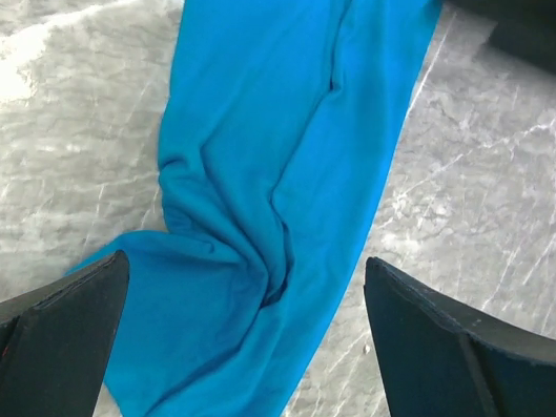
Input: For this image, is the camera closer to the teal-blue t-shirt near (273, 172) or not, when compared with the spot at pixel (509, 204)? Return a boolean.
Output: True
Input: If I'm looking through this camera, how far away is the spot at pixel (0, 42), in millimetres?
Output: 210
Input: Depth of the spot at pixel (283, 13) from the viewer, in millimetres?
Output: 288
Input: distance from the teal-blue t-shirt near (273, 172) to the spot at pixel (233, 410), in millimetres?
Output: 178
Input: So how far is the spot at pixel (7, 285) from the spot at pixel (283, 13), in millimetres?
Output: 246
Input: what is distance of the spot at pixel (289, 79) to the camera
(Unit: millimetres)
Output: 298
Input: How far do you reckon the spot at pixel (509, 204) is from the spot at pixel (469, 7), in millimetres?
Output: 331
